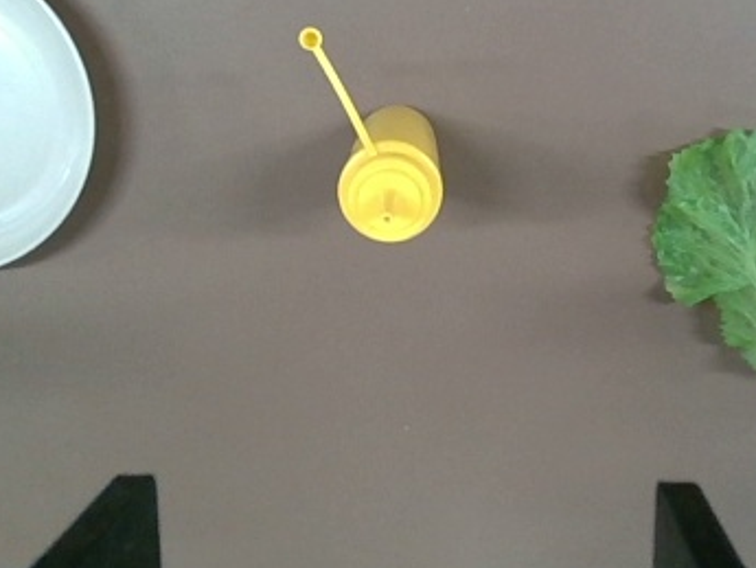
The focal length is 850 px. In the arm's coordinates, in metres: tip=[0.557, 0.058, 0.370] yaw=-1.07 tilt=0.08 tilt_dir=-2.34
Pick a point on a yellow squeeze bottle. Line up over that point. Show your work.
Yellow squeeze bottle: pixel (388, 187)
Where the gripper would land: (429, 229)
Error right in the image: about -0.018 m
Error up in the image: about 0.021 m
Image right, in the arm's axes = (cos(yaw), sin(yaw)) = (cos(-1.07), sin(-1.07)) = (0.480, -0.877)
Image up, in the arm's axes = (-sin(yaw), cos(yaw)) = (0.877, 0.480)
Move = error right * image right + error up * image up = -0.018 * (0.480, -0.877) + 0.021 * (0.877, 0.480) = (0.010, 0.026) m
Target = tip + move = (0.557, 0.058) + (0.010, 0.026) = (0.567, 0.084) m
Length of the move = sqrt(0.010^2 + 0.026^2) = 0.028 m
Already lined up (within 0.02 m)? 0.028 >= 0.02, so no
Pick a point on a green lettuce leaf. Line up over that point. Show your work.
Green lettuce leaf: pixel (750, 200)
Where the gripper would land: (429, 229)
Error right in the image: about 0.194 m
Error up in the image: about -0.016 m, ignoring height (the point only appears above the landing spot because of the viewpoint)
Image right, in the arm's axes = (cos(yaw), sin(yaw)) = (cos(-1.07), sin(-1.07)) = (0.480, -0.877)
Image up, in the arm's axes = (-sin(yaw), cos(yaw)) = (0.877, 0.480)
Move = error right * image right + error up * image up = 0.194 * (0.480, -0.877) + (-0.016) * (0.877, 0.480) = (0.079, -0.178) m
Target = tip + move = (0.557, 0.058) + (0.079, -0.178) = (0.636, -0.120) m
Length of the move = sqrt(0.079^2 + (-0.178)^2) = 0.195 m
Already lined up (within 0.02 m)? 0.195 >= 0.02, so no
